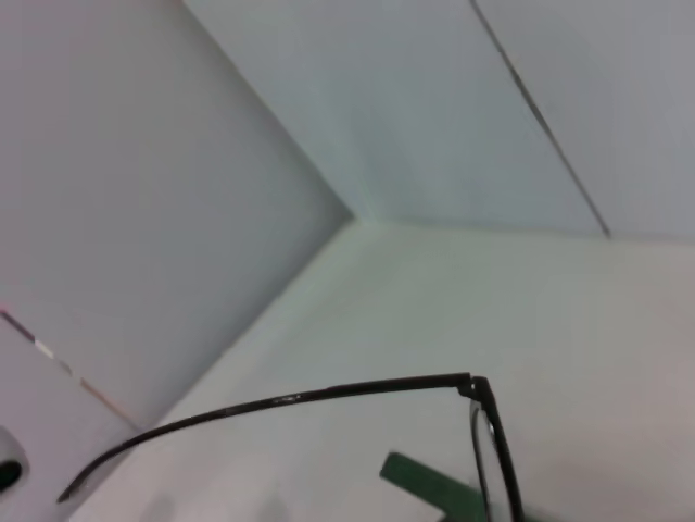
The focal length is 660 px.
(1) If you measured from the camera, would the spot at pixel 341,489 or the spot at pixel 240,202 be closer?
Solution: spot at pixel 341,489
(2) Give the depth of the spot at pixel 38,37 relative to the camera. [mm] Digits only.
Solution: 664
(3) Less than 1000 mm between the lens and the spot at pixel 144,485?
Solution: Yep
